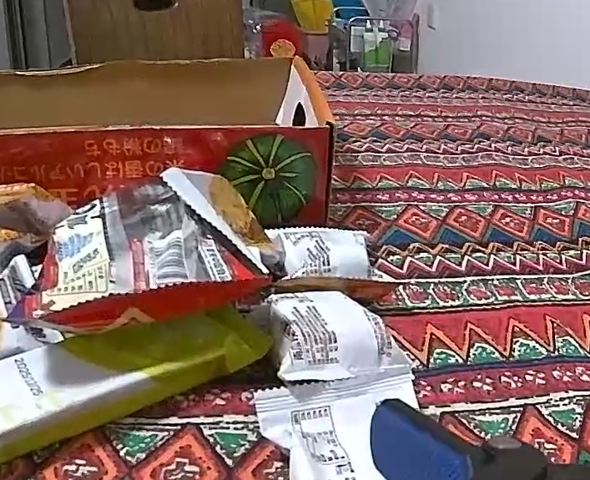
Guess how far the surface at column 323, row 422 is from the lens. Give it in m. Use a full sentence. Along the camera's viewing axis, the surface at column 323, row 422 is 0.224 m out.
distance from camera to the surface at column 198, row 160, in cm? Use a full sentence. The range from the camera to the surface at column 198, row 160 is 36.0 cm.
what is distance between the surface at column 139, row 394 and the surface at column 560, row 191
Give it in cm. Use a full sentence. As the crow flies, the surface at column 139, row 394 to the surface at column 560, row 191 is 38.4 cm.
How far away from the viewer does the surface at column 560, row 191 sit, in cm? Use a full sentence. The distance from the camera to the surface at column 560, row 191 is 47.6 cm.
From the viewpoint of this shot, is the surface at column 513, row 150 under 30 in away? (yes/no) yes
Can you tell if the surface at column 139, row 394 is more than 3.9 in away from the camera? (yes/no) yes
